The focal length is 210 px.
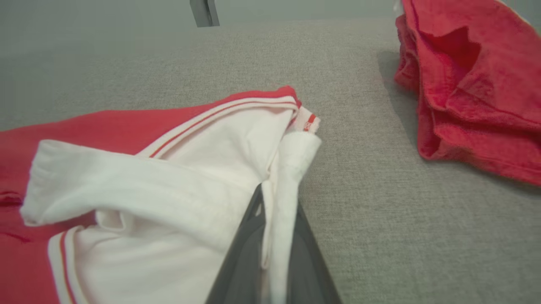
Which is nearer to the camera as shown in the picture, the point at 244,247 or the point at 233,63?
the point at 244,247

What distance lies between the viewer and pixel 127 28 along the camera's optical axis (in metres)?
0.587

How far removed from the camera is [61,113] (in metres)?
0.177

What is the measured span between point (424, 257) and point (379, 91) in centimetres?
13.1

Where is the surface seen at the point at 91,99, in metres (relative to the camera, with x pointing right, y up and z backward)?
(-0.163, 0.064, -0.187)

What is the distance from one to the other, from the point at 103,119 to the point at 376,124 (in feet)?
0.656

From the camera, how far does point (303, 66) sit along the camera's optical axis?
202 mm

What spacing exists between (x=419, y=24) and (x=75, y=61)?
0.361 metres

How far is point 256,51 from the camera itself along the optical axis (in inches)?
8.93

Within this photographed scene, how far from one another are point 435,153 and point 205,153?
0.135 m

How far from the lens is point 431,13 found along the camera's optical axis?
0.499 feet

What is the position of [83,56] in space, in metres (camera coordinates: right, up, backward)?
(-0.237, 0.143, -0.256)

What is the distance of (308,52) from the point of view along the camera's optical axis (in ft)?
0.725

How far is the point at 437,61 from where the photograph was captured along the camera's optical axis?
4.88 inches

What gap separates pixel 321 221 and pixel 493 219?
0.094 metres

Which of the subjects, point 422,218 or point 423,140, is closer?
point 422,218

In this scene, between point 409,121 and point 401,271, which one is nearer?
point 401,271

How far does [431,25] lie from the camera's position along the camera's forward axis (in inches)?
5.77

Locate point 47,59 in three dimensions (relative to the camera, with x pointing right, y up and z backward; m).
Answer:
(-0.300, 0.148, -0.266)

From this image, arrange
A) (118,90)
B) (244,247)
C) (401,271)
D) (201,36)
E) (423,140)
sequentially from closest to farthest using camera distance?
(244,247) < (401,271) < (423,140) < (118,90) < (201,36)

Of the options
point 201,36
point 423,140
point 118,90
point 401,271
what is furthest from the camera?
point 201,36

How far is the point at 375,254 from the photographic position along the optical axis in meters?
0.102
